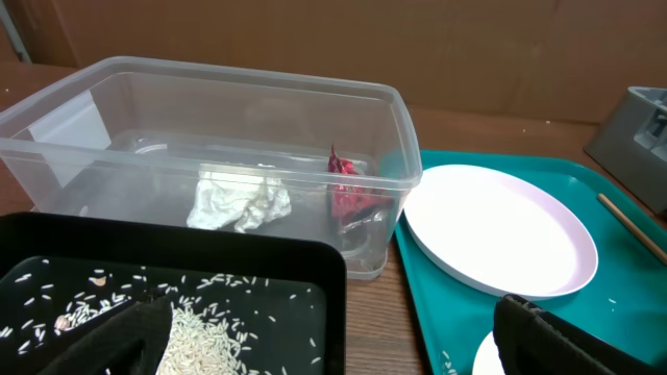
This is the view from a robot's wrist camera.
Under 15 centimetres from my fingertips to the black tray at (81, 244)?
no
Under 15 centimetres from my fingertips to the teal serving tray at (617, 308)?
no
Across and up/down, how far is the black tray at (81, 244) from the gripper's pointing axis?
left by 20.1 centimetres, then down by 8.5 centimetres
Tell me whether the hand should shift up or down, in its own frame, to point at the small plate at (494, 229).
down
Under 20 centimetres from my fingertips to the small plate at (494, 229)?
no
